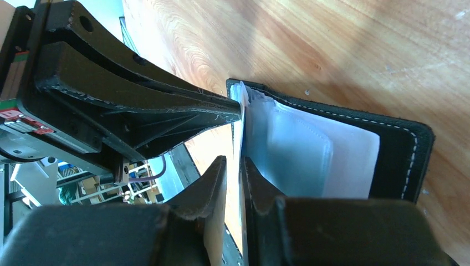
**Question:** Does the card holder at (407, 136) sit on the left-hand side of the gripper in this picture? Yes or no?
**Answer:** no

